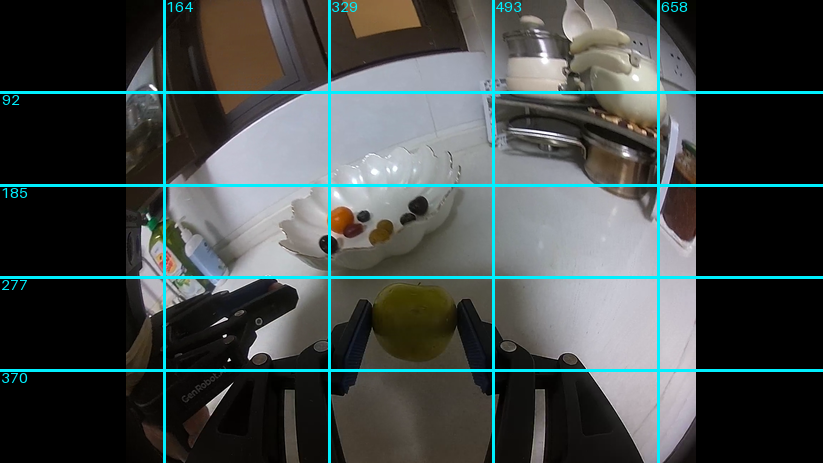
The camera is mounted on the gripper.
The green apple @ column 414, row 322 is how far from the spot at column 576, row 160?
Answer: 0.489 m
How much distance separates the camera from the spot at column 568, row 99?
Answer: 0.250 m
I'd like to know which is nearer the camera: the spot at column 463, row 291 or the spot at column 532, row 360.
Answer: The spot at column 532, row 360
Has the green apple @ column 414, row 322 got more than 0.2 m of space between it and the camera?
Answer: No
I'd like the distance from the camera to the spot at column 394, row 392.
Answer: 0.161 m
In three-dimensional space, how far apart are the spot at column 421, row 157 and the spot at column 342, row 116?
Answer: 0.190 m
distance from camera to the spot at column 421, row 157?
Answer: 0.364 m
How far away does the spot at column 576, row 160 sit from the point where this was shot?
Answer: 0.356 m
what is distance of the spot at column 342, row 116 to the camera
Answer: 0.372 m
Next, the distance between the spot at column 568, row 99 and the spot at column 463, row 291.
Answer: 0.377 m
